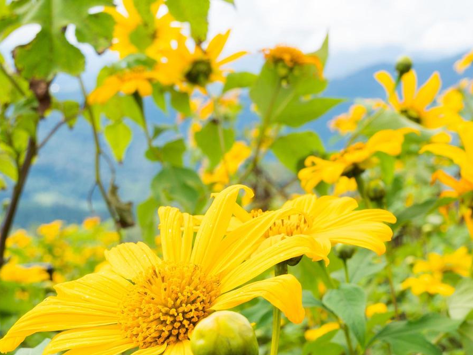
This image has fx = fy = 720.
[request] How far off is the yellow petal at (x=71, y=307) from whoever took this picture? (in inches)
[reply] Estimated at 8.3 inches.
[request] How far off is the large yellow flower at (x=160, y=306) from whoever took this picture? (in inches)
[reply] Estimated at 8.2 inches.
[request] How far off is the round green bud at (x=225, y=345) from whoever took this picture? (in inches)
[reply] Estimated at 6.8 inches.
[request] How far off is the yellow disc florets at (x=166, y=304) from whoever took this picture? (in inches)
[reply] Estimated at 8.2 inches.
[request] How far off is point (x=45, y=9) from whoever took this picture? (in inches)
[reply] Estimated at 11.5 inches.
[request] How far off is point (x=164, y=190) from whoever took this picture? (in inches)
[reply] Estimated at 16.7 inches.
